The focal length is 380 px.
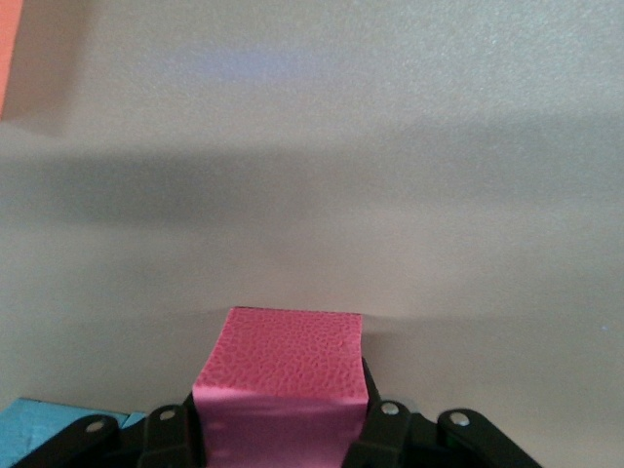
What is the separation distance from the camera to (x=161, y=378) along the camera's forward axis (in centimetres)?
19.0

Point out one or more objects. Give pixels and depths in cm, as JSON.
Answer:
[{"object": "red block", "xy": [280, 375], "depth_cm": 12.5}]

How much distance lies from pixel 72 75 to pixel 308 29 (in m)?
0.10

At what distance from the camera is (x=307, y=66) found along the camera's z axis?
140 mm

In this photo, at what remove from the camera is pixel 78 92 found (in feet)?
0.49

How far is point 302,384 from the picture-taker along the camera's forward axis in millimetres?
121

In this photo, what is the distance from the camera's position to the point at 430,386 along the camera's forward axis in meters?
0.18

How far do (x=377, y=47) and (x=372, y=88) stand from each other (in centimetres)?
1.4

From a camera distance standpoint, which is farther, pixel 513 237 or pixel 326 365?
pixel 513 237

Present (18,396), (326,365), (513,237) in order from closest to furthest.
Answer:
(326,365) < (513,237) < (18,396)

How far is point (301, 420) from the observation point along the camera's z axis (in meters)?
0.12

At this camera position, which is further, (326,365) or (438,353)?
(438,353)

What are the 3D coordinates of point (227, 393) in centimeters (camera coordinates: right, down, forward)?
(-2.7, 4.9, 11.7)

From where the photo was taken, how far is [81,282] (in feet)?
0.58

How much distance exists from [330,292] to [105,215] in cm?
10.4

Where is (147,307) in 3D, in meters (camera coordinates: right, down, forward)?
(-0.079, 0.034, 0.178)

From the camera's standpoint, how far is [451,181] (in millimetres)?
149

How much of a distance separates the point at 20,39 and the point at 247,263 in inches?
4.86
